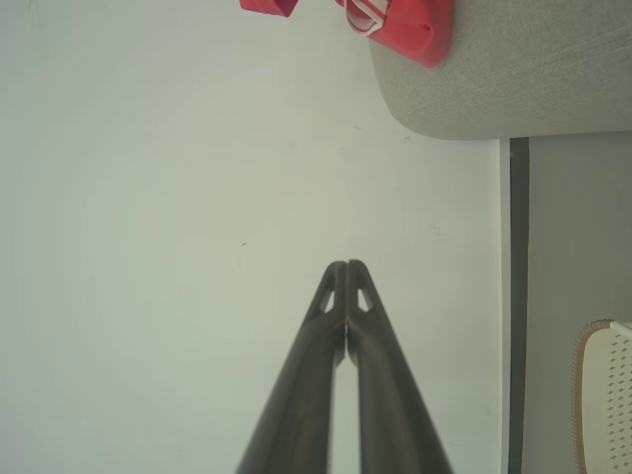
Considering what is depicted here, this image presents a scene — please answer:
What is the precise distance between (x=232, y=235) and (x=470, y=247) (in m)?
0.488

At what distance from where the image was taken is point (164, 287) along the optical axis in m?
0.652

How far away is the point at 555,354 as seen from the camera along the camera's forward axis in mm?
552

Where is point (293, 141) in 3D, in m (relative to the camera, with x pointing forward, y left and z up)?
(0.613, 0.038, 0.172)

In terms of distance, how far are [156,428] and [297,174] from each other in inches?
24.39

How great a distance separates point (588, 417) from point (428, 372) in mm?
348

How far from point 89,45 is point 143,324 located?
0.488 metres

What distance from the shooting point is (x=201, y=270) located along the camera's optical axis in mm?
649

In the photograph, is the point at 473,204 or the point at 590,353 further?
the point at 473,204

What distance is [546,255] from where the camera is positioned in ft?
1.830

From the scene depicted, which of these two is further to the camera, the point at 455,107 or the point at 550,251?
the point at 550,251

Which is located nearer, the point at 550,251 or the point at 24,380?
the point at 550,251

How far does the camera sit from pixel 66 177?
2.004 feet

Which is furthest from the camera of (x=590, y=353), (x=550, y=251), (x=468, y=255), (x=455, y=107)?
(x=468, y=255)

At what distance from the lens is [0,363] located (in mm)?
666

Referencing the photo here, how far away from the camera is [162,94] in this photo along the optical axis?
592 mm

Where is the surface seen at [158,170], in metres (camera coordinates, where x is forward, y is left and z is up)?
(0.614, 0.273, 0.115)

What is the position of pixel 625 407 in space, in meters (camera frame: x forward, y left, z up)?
(0.380, -0.442, -0.242)

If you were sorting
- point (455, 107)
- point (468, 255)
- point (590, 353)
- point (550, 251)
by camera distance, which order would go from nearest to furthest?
point (455, 107)
point (590, 353)
point (550, 251)
point (468, 255)

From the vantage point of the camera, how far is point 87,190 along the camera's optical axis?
2.020 feet

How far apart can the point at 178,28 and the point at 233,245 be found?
1.203 ft

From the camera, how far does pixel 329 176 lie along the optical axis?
2.051 feet

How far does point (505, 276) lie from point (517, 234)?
0.098m
